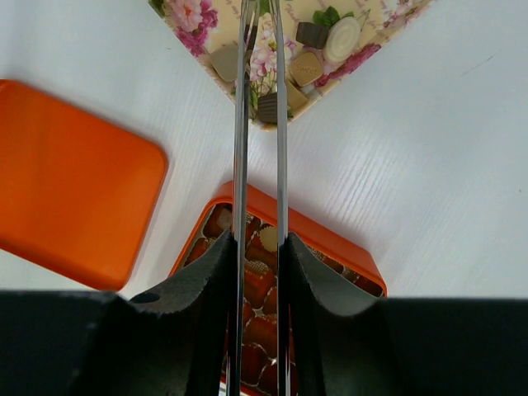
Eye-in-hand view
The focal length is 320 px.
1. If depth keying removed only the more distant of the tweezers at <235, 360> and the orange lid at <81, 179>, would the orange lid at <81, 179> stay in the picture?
no
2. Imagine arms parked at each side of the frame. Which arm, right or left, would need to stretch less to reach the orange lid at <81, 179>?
left
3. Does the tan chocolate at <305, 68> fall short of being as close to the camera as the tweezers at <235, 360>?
yes
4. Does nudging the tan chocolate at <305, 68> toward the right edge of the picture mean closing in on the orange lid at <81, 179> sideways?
no
